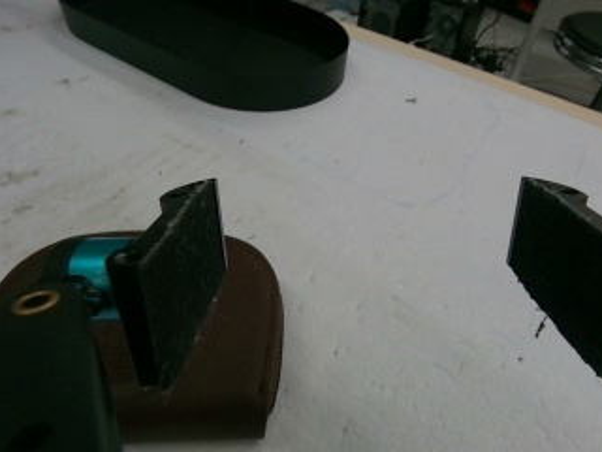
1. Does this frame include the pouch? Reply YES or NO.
YES
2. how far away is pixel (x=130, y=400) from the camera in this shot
about 141 mm
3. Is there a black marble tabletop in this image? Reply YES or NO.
NO
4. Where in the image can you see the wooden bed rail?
not in frame
